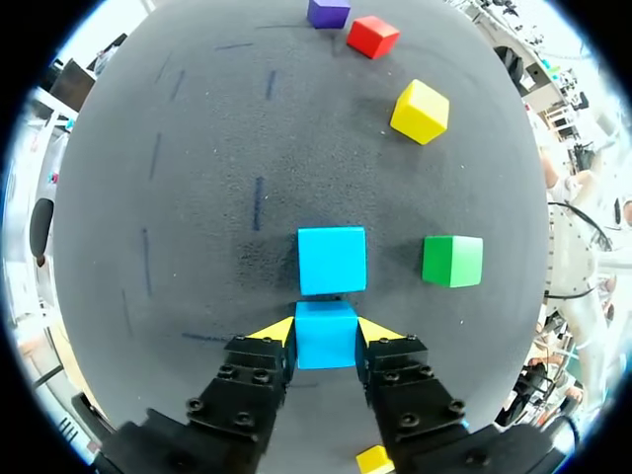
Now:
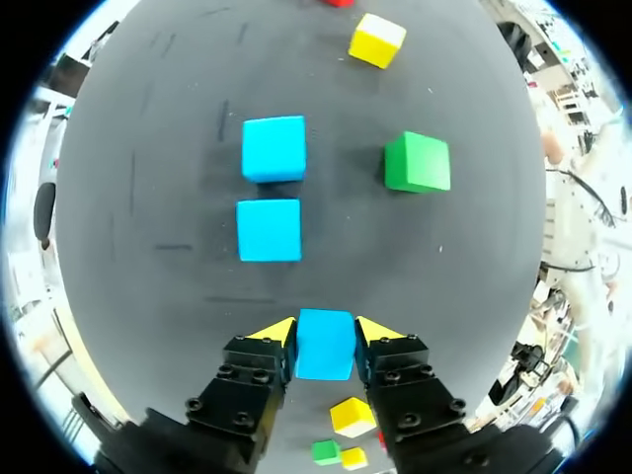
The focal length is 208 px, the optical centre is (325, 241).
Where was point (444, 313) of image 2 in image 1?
[460, 371]
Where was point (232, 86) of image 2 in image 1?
[264, 158]
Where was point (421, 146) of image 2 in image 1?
[464, 251]
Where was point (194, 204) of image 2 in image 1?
[229, 298]
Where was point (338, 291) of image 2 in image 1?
hidden
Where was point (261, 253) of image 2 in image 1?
[319, 362]
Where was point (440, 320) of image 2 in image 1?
[456, 377]
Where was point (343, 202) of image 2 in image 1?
[385, 298]
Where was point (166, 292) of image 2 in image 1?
[198, 373]
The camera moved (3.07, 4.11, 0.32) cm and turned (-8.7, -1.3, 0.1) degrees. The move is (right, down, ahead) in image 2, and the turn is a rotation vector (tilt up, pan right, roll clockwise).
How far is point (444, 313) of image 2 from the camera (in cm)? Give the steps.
In image 1: (460, 371)
Lens distortion: too large to triangulate
Depth ≈ 15.3 cm
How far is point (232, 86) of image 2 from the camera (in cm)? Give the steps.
In image 1: (264, 158)
Lens distortion: too large to triangulate
Depth ≈ 10.5 cm
